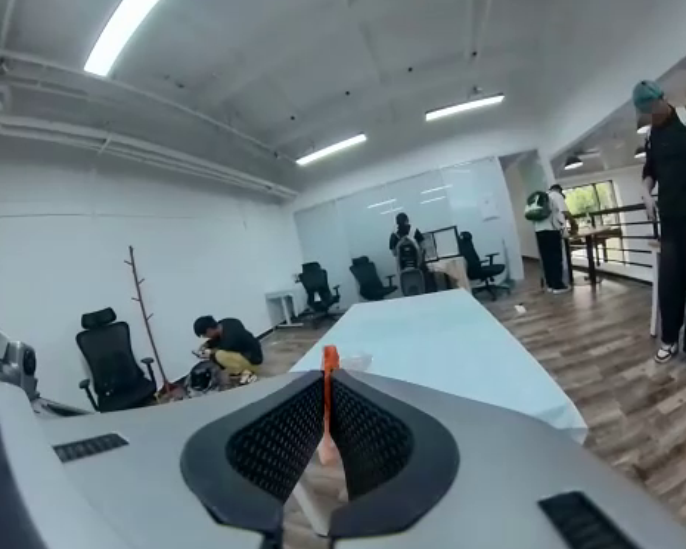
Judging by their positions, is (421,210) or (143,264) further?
(421,210)

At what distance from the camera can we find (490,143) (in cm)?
327.2

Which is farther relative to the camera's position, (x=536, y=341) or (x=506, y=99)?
(x=506, y=99)

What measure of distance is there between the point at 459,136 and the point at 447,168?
678mm

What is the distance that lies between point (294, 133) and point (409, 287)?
10.214 ft

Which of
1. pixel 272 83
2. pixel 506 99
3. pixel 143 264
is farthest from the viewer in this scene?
pixel 506 99

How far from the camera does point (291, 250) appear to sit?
4.537 meters

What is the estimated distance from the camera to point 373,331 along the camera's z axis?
104.6cm

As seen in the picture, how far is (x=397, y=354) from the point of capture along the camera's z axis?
769 millimetres

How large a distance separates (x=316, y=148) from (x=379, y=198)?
167.8 cm

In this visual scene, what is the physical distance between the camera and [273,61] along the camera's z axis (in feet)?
6.482

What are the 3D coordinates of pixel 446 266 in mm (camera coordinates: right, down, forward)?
(1454, -101, 2991)

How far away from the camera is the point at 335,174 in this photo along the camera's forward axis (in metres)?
4.198

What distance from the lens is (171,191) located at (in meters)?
2.342

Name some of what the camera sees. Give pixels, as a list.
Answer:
- shrimp (328, 442)

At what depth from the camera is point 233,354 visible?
79.22 inches

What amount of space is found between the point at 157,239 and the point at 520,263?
554.8cm

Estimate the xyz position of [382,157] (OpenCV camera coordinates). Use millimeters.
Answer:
(774, -2227, 3888)
